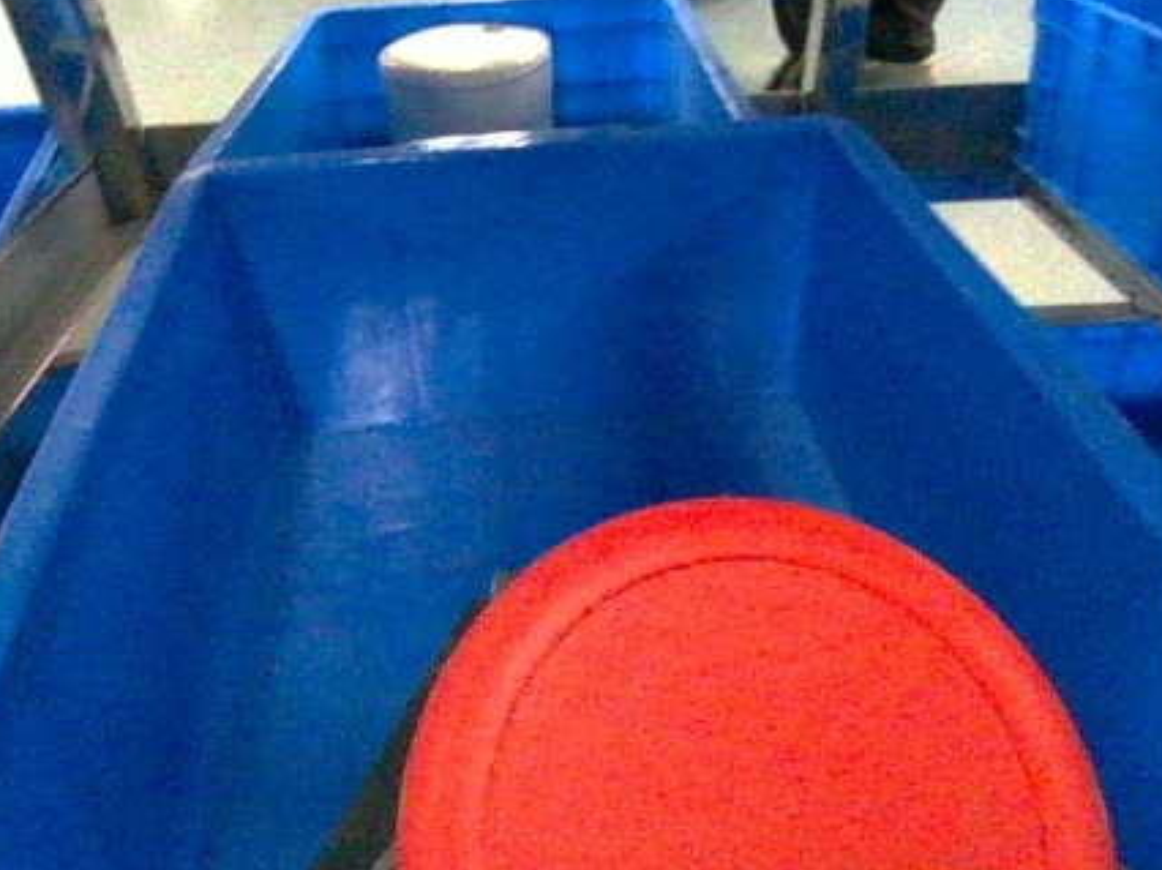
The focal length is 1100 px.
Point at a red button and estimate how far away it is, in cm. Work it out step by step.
Pixel: (756, 767)
Edges: (407, 760), (1089, 760)
Span in pixels = 1089 - 407 = 682 px
Physical span: about 4.0 cm
Depth = focal length * physical span / span in pixels = 1100 * 4.0 / 682 = 6.5 cm
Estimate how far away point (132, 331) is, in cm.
43.8
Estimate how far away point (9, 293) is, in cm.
84.1
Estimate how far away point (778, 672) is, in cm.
6.3
